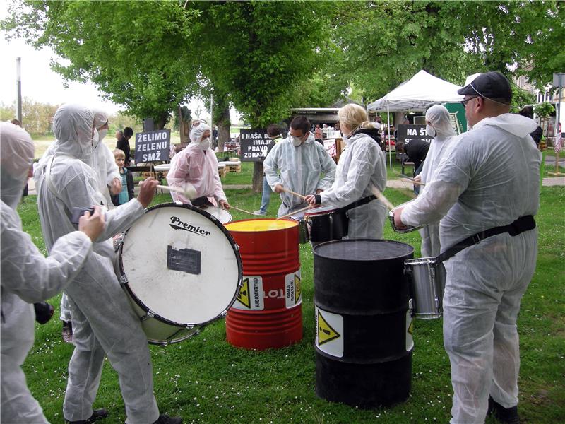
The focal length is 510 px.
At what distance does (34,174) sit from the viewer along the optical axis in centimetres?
396

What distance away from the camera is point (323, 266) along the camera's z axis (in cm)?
352

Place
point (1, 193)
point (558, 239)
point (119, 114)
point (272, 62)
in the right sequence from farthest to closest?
point (119, 114), point (272, 62), point (558, 239), point (1, 193)

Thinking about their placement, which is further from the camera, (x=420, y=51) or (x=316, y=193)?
(x=420, y=51)

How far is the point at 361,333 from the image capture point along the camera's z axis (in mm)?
3418

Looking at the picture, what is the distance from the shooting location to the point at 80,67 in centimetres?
2281

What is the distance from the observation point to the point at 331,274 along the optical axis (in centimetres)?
346

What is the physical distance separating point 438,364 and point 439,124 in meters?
2.74

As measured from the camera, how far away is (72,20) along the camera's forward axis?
12.4 m

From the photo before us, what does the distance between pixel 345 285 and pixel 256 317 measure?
4.84 feet

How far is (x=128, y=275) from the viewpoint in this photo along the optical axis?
9.69ft

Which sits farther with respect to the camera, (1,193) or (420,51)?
(420,51)

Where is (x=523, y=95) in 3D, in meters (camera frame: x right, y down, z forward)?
(12.21, -5.92, 25.98)

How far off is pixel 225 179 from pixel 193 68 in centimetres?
619

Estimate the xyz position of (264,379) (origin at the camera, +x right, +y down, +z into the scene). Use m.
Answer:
(-0.14, 1.35, 4.12)

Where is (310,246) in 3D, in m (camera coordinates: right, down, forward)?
(0.46, 0.56, 8.38)

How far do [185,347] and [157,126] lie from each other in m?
30.5

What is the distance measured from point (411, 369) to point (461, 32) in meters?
20.7

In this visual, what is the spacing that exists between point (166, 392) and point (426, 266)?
2.20 metres

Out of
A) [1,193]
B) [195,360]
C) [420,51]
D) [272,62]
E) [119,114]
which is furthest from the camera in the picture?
[119,114]

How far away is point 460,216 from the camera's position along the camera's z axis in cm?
298

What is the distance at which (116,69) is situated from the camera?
13.5 meters

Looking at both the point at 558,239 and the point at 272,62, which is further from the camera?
the point at 272,62
